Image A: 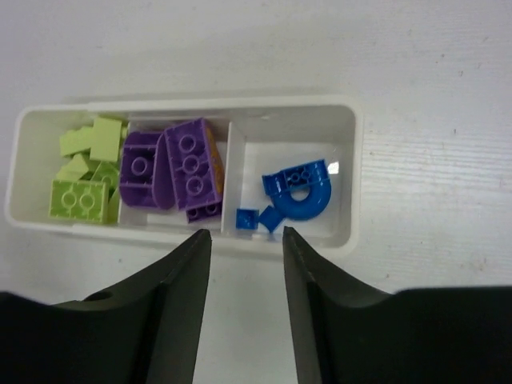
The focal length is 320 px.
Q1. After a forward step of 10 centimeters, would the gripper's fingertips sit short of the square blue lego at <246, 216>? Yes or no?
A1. no

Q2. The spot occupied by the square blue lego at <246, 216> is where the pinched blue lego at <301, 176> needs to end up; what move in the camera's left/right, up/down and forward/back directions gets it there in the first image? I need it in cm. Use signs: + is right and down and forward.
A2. (-4.1, 3.0, 1.6)

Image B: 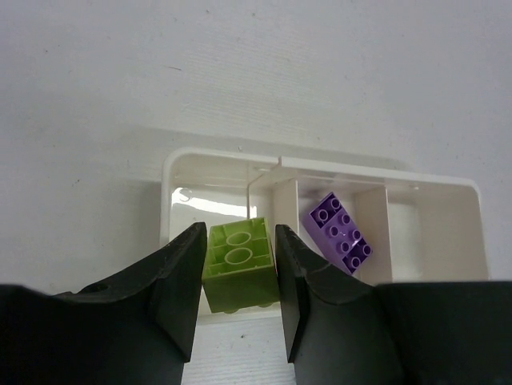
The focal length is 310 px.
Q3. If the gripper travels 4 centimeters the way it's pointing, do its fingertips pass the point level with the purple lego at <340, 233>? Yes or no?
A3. no

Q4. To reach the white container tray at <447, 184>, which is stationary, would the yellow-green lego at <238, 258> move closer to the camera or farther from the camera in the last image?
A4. farther

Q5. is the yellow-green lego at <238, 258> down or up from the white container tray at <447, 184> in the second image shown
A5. down

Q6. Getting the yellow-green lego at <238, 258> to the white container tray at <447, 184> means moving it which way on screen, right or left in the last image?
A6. right

